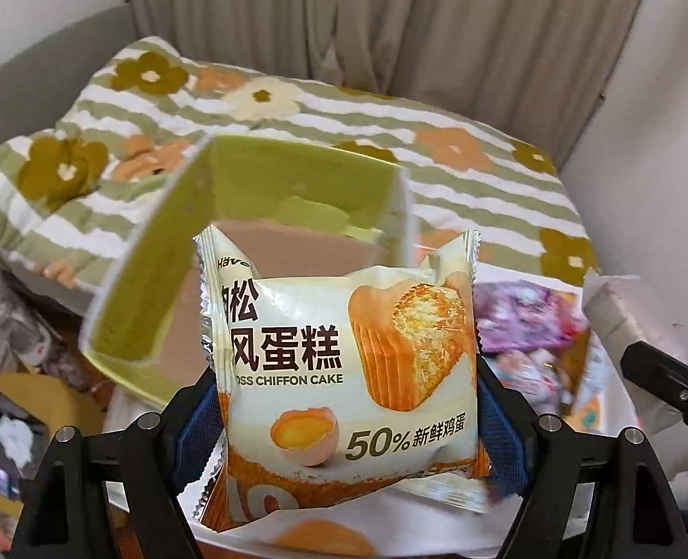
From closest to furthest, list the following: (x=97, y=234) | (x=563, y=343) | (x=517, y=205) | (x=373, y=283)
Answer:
(x=373, y=283), (x=563, y=343), (x=97, y=234), (x=517, y=205)

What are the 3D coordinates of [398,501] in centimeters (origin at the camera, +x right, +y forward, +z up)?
(5.4, 27.5, -22.9)

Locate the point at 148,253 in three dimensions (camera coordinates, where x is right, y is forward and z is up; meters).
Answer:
(-0.195, 0.283, 0.025)

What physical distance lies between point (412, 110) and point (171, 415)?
1.23m

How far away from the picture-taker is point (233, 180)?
0.40 metres

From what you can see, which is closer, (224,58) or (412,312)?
(412,312)

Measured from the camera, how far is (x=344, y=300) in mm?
96

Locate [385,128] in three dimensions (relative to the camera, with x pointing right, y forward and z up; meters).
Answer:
(0.136, 0.990, 0.499)

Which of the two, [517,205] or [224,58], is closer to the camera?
[517,205]

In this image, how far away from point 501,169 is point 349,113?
55.9 cm

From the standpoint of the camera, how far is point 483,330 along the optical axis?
342mm

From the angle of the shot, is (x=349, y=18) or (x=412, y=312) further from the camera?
(x=349, y=18)

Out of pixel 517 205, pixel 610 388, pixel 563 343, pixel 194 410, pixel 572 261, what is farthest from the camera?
pixel 517 205

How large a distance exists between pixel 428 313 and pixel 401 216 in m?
0.28

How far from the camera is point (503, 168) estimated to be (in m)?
0.99

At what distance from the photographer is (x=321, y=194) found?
422 mm

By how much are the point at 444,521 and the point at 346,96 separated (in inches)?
48.37

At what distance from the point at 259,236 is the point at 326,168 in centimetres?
12.9

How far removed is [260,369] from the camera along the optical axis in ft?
0.29

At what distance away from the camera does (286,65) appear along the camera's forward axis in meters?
1.19

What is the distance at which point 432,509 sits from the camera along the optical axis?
27.3cm

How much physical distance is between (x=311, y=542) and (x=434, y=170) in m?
0.93

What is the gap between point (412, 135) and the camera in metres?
0.99
